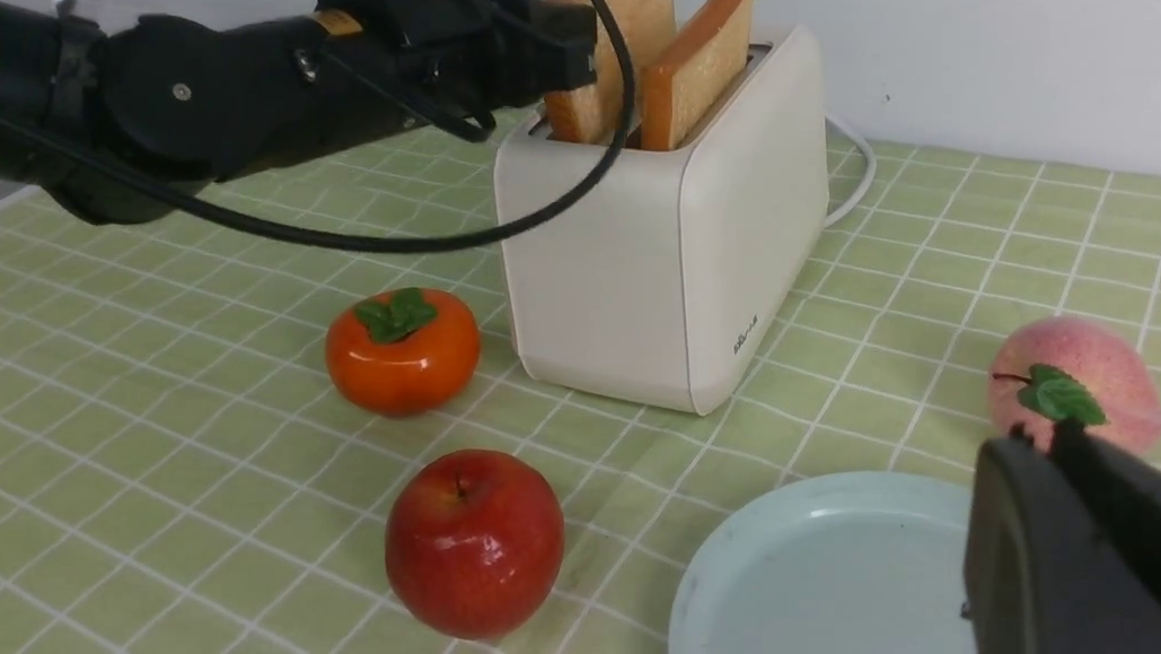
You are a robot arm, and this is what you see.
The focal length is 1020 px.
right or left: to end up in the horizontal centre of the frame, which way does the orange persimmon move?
Right.

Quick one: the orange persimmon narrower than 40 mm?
No.

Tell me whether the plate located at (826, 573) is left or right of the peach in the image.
Left.

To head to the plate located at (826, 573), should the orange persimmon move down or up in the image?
Down.

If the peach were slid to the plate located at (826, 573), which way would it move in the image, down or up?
Down.

